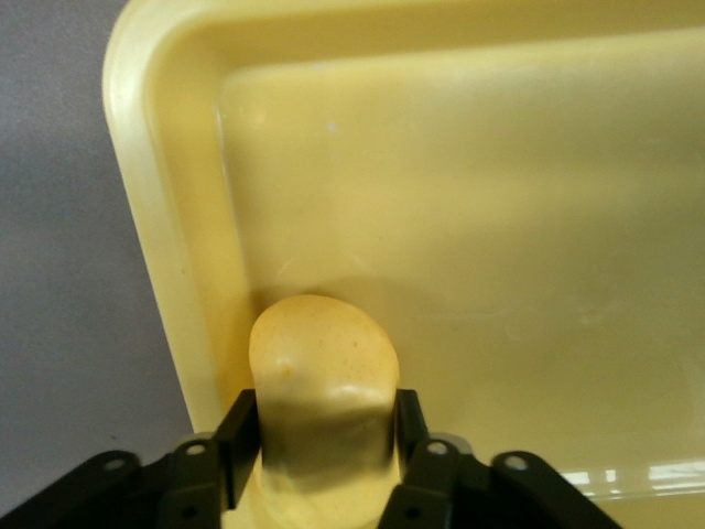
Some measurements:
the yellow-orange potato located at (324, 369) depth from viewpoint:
132 millimetres
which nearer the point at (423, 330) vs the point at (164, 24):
the point at (164, 24)
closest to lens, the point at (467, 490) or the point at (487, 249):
the point at (467, 490)
